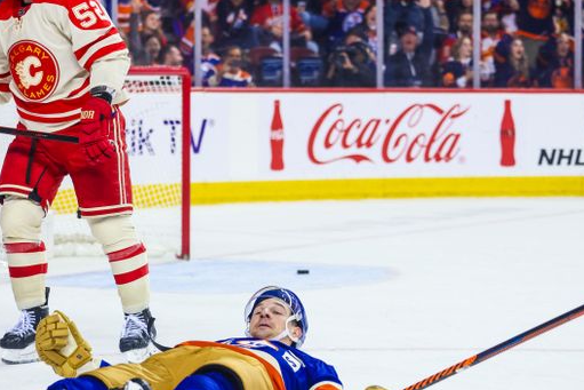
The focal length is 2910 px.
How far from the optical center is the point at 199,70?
73.8ft

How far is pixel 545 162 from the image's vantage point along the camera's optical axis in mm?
24071

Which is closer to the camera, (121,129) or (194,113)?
(121,129)

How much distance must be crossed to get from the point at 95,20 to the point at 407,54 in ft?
49.8

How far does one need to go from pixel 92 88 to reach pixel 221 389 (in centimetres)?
284

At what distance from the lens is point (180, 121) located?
1713cm

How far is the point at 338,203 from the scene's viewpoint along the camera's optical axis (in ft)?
74.6

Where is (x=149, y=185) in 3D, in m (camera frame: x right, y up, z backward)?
(-0.80, 0.05, -16.28)

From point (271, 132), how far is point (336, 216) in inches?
102

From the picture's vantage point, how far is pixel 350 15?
24.0m

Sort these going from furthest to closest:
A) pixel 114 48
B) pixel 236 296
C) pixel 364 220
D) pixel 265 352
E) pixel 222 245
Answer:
pixel 364 220 > pixel 222 245 > pixel 236 296 > pixel 114 48 > pixel 265 352

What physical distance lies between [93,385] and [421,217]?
45.8 feet

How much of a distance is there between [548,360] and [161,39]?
13.0m

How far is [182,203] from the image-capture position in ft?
51.1

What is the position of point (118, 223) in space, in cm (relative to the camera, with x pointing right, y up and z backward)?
(-56, -9, -940)

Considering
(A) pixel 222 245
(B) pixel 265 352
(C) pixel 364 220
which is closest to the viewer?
(B) pixel 265 352

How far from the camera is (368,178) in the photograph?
23.5 m

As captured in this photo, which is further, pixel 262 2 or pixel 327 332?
pixel 262 2

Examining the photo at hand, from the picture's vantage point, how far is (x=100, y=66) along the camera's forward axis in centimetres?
897

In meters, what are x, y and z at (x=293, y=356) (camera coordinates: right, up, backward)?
(0.00, -0.38, -6.82)

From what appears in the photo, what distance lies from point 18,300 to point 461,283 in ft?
13.5

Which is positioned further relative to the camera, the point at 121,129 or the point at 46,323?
the point at 121,129

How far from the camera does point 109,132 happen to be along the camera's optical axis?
30.5 ft
